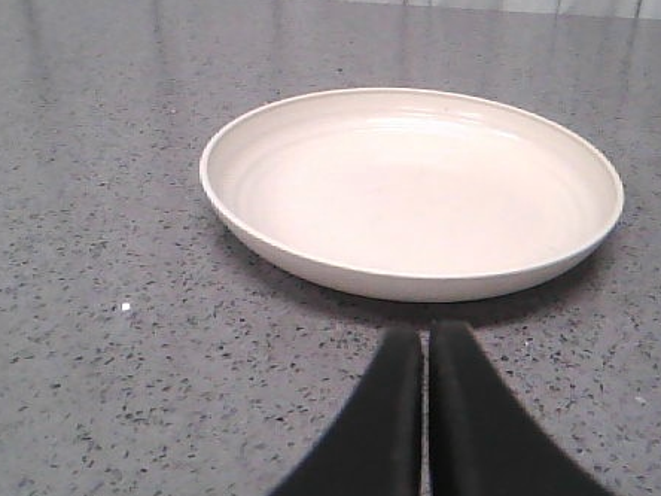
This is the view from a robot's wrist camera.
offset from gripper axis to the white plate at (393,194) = left by 0.9 centimetres, then down by 6.5 centimetres
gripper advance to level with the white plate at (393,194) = 23.8 centimetres
